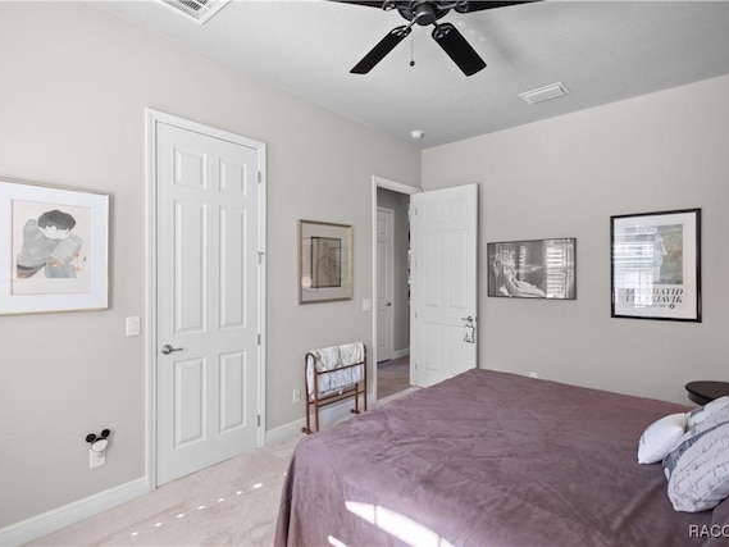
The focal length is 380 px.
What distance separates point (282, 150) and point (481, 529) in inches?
120

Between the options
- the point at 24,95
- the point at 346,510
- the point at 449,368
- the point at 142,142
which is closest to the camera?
the point at 346,510

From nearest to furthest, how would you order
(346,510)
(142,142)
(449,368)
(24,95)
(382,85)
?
1. (346,510)
2. (24,95)
3. (142,142)
4. (382,85)
5. (449,368)

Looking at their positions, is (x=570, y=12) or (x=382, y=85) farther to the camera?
(x=382, y=85)

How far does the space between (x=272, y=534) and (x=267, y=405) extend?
3.92 feet

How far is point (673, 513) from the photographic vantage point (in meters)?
1.18

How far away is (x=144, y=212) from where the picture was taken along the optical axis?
98.3 inches

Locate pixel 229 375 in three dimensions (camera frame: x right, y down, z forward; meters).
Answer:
(-1.03, 0.78, 2.96)

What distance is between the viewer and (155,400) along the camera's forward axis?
2554 millimetres

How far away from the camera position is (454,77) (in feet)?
9.90

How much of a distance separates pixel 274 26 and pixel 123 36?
0.93m

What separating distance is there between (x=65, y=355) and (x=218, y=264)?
1.05 meters

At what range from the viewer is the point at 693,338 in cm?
307

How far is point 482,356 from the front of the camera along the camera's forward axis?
4.28 metres

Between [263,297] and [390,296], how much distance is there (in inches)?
142

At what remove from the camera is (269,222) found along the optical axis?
10.5 feet

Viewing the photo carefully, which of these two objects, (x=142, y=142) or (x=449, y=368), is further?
(x=449, y=368)

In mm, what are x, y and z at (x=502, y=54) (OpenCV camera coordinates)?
(981, -1550, 2683)

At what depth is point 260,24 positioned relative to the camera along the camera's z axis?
2412 mm

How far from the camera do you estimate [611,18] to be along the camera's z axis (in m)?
2.29

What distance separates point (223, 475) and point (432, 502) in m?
1.98

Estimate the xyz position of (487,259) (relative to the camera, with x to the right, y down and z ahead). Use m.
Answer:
(1.39, -0.16, 4.27)
